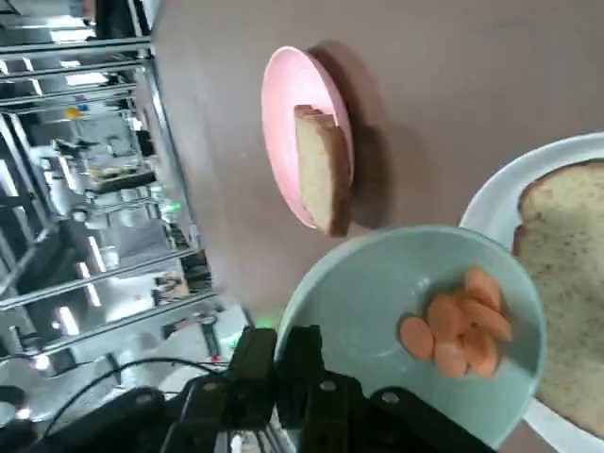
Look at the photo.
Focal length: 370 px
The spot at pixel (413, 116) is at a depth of twenty-seven centimetres.
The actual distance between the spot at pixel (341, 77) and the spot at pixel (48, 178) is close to three hundred thirteen centimetres.
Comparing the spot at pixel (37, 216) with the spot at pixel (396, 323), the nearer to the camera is the spot at pixel (396, 323).
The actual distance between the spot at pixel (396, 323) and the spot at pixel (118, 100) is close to five hundred ninety-three centimetres.
